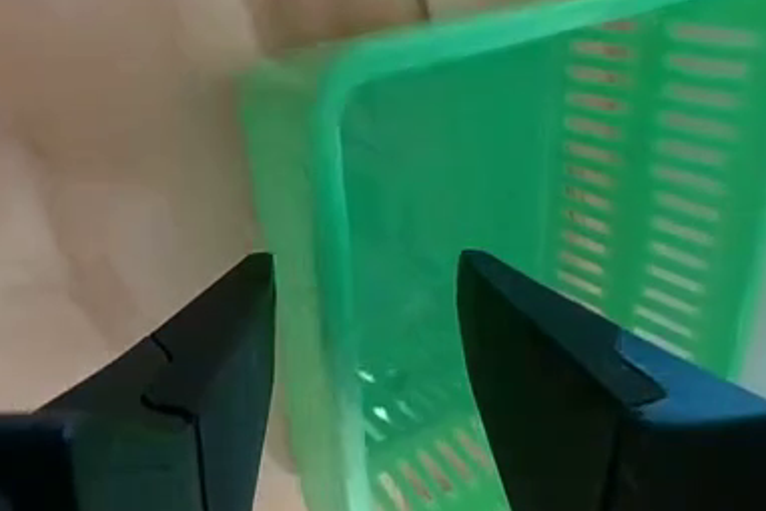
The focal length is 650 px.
In the gripper's forward direction, the gap from the tips to the green basket @ (556,135) measures 8 cm.
The horizontal and vertical correction to target the green basket @ (556,135) is 6 cm right and 0 cm up.
